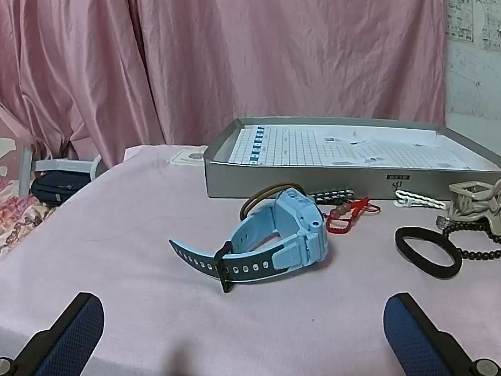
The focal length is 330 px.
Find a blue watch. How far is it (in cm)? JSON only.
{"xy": [293, 216], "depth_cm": 19.9}
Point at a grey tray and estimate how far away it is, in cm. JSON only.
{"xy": [228, 180], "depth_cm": 30.6}
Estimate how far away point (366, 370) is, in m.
0.131
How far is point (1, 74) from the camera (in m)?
0.979
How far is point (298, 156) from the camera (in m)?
0.422
